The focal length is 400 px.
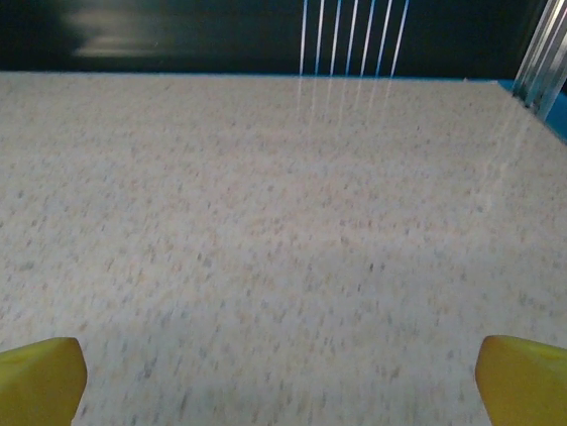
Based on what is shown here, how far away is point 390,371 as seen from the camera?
182 mm

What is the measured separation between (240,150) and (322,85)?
0.516 feet

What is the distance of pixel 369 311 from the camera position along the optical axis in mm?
206

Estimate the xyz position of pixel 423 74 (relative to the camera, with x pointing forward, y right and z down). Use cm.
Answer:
(48.4, 17.1, -17.0)

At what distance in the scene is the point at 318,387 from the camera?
17.5cm

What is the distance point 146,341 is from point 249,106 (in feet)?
0.84

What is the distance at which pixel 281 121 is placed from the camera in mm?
361

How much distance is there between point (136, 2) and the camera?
423mm

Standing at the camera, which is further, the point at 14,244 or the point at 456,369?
the point at 14,244

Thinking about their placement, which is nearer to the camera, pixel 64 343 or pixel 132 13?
pixel 64 343

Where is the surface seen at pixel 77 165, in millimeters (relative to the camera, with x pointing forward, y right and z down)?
(296, -158, -37)

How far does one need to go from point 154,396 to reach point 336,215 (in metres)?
0.15

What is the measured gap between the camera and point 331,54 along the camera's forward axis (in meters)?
0.47

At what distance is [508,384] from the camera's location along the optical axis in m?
0.08

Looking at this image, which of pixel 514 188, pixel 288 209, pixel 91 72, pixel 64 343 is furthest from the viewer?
pixel 91 72

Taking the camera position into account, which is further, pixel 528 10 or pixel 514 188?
pixel 528 10

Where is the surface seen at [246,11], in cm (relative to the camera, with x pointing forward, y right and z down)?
(43.2, -4.1, -22.2)

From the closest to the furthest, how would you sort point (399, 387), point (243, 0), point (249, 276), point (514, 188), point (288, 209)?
point (399, 387) < point (249, 276) < point (288, 209) < point (514, 188) < point (243, 0)

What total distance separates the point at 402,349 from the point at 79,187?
23.5 cm

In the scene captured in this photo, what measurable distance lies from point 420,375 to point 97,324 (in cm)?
15.7

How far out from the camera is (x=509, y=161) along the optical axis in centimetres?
32.5

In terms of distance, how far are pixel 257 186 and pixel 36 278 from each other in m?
0.15

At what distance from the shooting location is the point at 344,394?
0.17m
